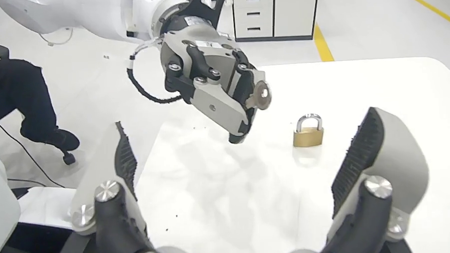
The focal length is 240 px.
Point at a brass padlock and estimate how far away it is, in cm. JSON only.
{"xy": [306, 137], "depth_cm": 36.7}
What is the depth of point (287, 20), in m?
2.203
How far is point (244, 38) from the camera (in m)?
2.371
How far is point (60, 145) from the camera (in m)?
1.299
